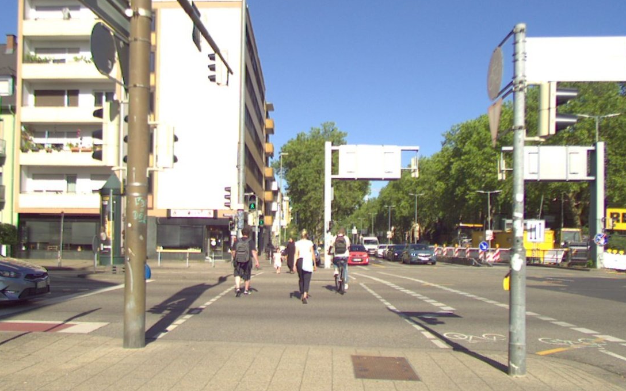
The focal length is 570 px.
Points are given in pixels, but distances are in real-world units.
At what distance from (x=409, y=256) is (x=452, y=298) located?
92.5 ft

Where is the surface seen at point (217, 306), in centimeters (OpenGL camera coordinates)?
(-204, -230, -1198)

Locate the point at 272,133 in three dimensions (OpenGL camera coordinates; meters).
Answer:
(-5.13, 7.35, -70.35)

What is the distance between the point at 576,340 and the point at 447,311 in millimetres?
3364

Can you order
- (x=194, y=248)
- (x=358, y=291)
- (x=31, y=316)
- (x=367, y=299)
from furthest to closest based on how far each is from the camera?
(x=194, y=248), (x=358, y=291), (x=367, y=299), (x=31, y=316)

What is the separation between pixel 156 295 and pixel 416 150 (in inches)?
904

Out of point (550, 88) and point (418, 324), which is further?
point (418, 324)

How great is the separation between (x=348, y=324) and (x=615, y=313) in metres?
5.56

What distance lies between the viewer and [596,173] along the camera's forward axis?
34.4 meters

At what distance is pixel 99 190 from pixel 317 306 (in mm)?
29450

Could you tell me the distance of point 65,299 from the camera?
1278cm

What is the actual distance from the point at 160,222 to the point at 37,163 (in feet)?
29.4

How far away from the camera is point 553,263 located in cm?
3994

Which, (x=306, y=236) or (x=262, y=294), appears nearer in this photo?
(x=306, y=236)

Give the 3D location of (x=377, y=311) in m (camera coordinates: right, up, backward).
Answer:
(1.27, -2.26, -11.57)

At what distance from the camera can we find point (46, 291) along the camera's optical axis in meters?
11.7

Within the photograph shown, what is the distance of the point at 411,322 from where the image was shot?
9962mm

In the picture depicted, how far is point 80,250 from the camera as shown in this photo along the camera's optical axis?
3676 cm

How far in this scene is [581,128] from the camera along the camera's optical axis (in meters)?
59.6

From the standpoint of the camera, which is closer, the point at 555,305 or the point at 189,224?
the point at 555,305

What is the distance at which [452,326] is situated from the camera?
959 centimetres

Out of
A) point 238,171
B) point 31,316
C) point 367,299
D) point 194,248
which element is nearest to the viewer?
point 31,316

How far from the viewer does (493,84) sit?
718 centimetres
